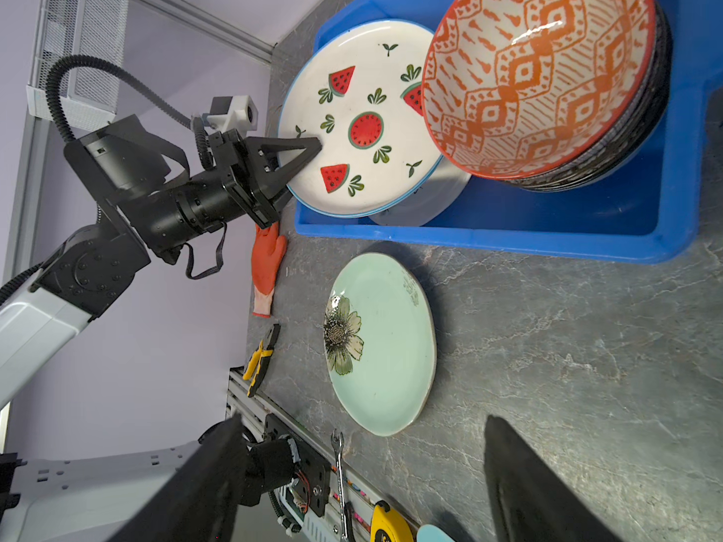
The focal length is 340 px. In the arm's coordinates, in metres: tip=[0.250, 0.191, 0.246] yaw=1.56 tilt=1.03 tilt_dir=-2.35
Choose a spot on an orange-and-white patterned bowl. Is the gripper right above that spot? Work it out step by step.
Orange-and-white patterned bowl: at (542, 47)
Spot straight below the gripper: (608, 356)
Gap right in the image: about 0.008 m, ignoring height (the point only appears left of the landing spot because of the viewpoint)
Gap up in the image: about 0.187 m
Image right, in the arm's axes = (cos(yaw), sin(yaw)) = (cos(1.56), sin(1.56)) = (0.011, 1.000)
Image up, in the arm's axes = (-sin(yaw), cos(yaw)) = (-1.000, 0.011)
Move = gap right * image right + gap up * image up = 0.008 * (0.011, 1.000) + 0.187 * (-1.000, 0.011) = (-0.187, 0.010) m
New position = tip + move = (0.250, 0.191) + (-0.187, 0.010) = (0.063, 0.201) m
Length of the move = sqrt((-0.187)^2 + 0.010^2) = 0.187 m
Lined up (within 0.02 m)? 0.187 >= 0.02, so no
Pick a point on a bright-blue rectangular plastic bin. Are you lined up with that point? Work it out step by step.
Bright-blue rectangular plastic bin: at (625, 219)
Spot straight below the gripper: (608, 356)
Gap right in the image: about 0.022 m
Gap up in the image: about 0.091 m
Image right, in the arm's axes = (cos(yaw), sin(yaw)) = (cos(1.56), sin(1.56)) = (0.011, 1.000)
Image up, in the arm's axes = (-sin(yaw), cos(yaw)) = (-1.000, 0.011)
Move = gap right * image right + gap up * image up = 0.022 * (0.011, 1.000) + 0.091 * (-1.000, 0.011) = (-0.091, 0.023) m
New position = tip + move = (0.250, 0.191) + (-0.091, 0.023) = (0.159, 0.214) m
Length of the move = sqrt((-0.091)^2 + 0.023^2) = 0.094 m
Lined up (within 0.02 m)? 0.094 >= 0.02, so no
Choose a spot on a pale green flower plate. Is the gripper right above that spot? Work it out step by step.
Pale green flower plate: at (379, 327)
Spot straight below the gripper: (608, 356)
Gap right in the image: about -0.231 m
Gap up in the image: about 0.012 m
Image right, in the arm's axes = (cos(yaw), sin(yaw)) = (cos(1.56), sin(1.56)) = (0.011, 1.000)
Image up, in the arm's axes = (-sin(yaw), cos(yaw)) = (-1.000, 0.011)
Move = gap right * image right + gap up * image up = -0.231 * (0.011, 1.000) + 0.012 * (-1.000, 0.011) = (-0.015, -0.231) m
New position = tip + move = (0.250, 0.191) + (-0.015, -0.231) = (0.235, -0.040) m
Length of the move = sqrt((-0.015)^2 + (-0.231)^2) = 0.231 m
Lined up (within 0.02 m)? 0.231 >= 0.02, so no
